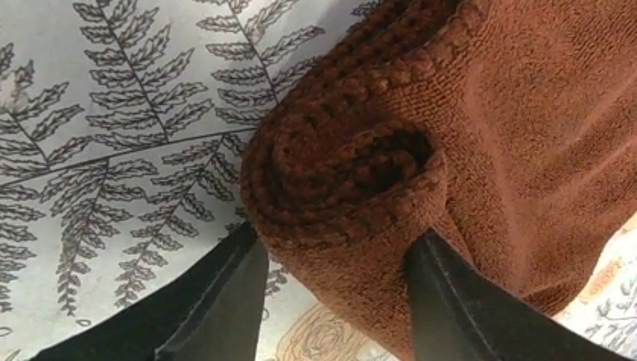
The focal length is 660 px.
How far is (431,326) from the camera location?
101mm

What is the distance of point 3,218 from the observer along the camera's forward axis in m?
0.113

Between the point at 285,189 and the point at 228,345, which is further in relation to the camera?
the point at 285,189

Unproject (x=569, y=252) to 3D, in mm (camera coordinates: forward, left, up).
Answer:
(225, -87, -25)

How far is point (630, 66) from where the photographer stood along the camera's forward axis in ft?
0.604

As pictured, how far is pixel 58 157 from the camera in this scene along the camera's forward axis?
0.368 ft

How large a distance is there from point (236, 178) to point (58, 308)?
43 millimetres

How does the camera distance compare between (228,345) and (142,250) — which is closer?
(228,345)

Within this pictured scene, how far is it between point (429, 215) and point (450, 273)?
0.032m

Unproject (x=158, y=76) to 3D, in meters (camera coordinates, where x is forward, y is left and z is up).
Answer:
(0.115, 0.028, 0.018)

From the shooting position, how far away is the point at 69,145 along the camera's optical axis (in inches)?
4.42

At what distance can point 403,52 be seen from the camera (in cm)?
13.3

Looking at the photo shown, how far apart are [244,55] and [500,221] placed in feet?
0.304

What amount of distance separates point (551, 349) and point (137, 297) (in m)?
0.092

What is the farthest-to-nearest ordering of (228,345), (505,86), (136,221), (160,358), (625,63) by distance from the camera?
(625,63), (505,86), (136,221), (228,345), (160,358)

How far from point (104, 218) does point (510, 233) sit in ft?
0.377

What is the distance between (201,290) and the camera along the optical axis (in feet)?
0.331

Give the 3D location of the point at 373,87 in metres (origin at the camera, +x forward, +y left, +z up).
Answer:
(0.132, -0.011, 0.019)

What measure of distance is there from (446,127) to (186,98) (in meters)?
0.059

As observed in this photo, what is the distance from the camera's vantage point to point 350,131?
0.443ft

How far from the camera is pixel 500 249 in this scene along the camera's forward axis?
0.612ft

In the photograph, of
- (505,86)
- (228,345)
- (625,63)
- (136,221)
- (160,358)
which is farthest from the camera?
(625,63)
